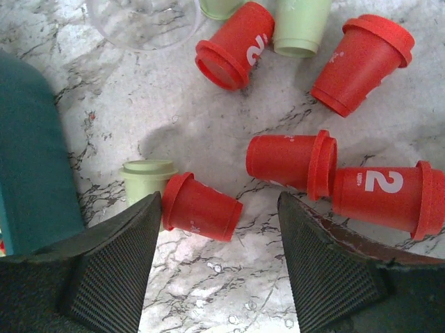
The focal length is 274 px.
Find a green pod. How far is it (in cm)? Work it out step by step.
Location: (142, 177)
Edges: (125, 185), (173, 174)
Size in the image = √((173 − 125)² + (185 − 174)²) = 49 px
Real size ≈ 2.9 cm
Distance from the camera = focal length × real size ÷ size in the image = 274 × 2.9 ÷ 49 = 16.2 cm
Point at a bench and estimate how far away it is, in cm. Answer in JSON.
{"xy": [208, 291], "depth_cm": 17.6}
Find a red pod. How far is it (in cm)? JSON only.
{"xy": [201, 208], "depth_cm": 14.8}
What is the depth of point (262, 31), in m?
0.149
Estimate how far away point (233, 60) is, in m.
0.142
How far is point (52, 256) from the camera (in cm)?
6.5
